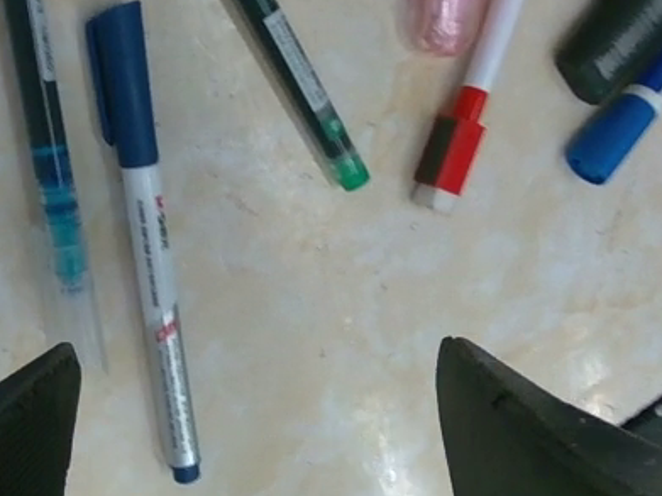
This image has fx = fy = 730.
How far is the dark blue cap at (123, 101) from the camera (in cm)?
18.4
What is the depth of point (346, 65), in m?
0.221
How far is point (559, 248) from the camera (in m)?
0.276
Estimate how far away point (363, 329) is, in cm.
24.9
